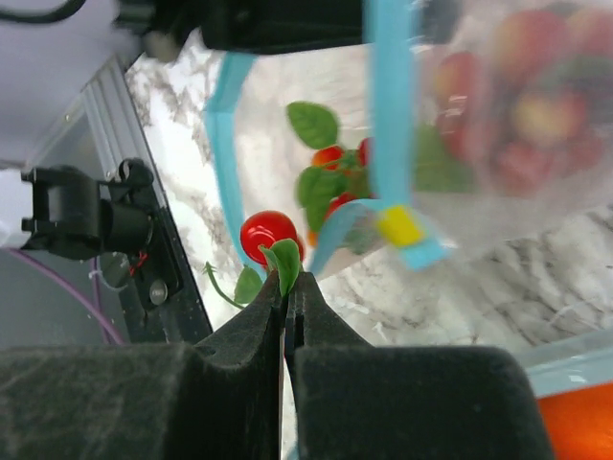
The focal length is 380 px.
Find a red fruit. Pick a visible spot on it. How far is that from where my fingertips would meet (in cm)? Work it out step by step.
Where the fingertips would meet: pixel (290, 278), depth: about 14.9 cm
Red fruit: pixel (266, 227), depth: about 15.4 cm
Ahead = object depth - fingertip depth = 15.4 - 14.9 = 0.5 cm
Right of the fingertips: about -1.0 cm
Down from the fingertips: about -2.0 cm
Straight-line distance = sqrt(ahead^2 + right^2 + down^2) = sqrt(0.5^2 + (-1.0)^2 + (-2.0)^2) = 2.3 cm
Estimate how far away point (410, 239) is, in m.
0.101
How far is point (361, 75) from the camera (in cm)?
36.5
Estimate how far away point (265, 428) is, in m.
0.064
